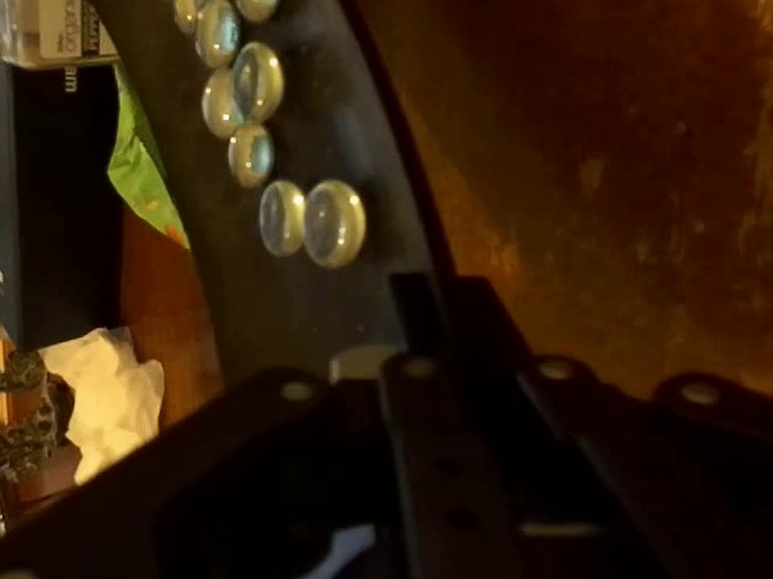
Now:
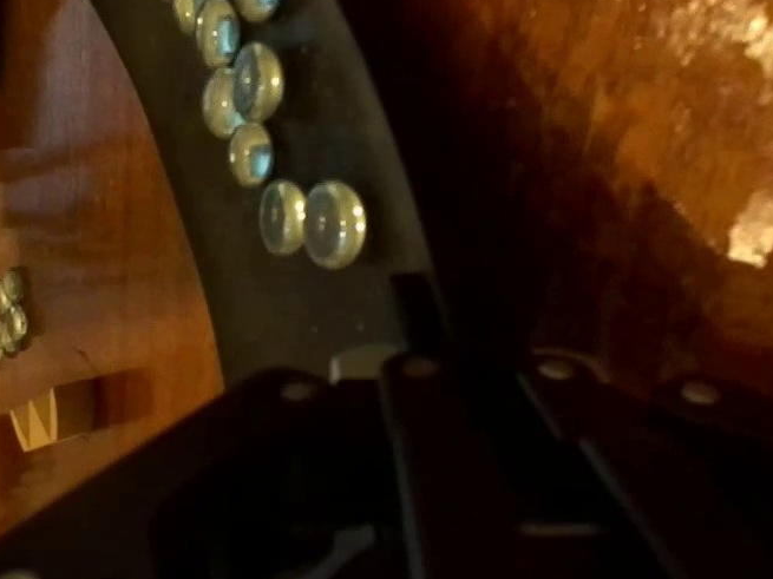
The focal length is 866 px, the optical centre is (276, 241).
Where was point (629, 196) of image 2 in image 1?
out of view
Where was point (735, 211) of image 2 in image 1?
out of view
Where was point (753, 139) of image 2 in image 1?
out of view
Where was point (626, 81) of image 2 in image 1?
out of view
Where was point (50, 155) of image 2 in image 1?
hidden
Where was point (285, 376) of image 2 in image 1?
on the gripper
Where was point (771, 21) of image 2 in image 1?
out of view
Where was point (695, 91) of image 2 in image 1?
out of view
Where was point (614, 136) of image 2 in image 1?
out of view
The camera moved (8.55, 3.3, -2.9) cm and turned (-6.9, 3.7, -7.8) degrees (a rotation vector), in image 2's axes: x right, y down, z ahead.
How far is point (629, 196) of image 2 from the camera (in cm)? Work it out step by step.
Match in image 1: out of view, so can't triangulate
Depth by eye ≈ 16.2 cm
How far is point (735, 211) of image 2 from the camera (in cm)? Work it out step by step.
Match in image 1: out of view, so can't triangulate
Depth by eye ≈ 14.6 cm
